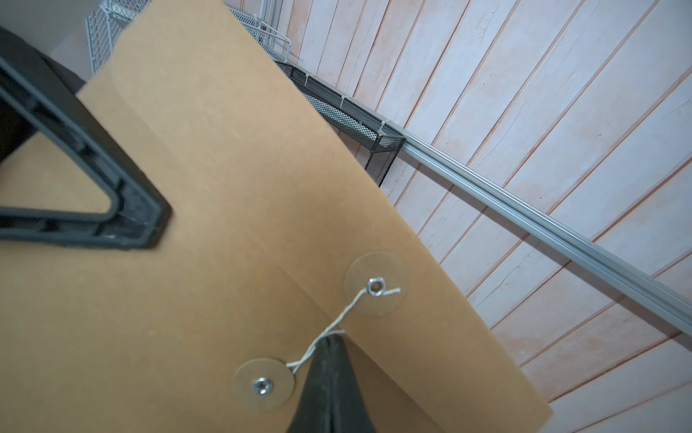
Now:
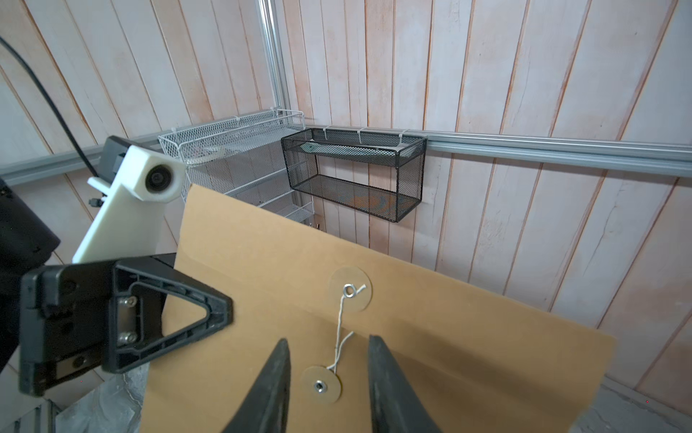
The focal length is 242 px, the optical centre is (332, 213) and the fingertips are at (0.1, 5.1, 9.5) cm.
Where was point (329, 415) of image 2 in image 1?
[250, 423]
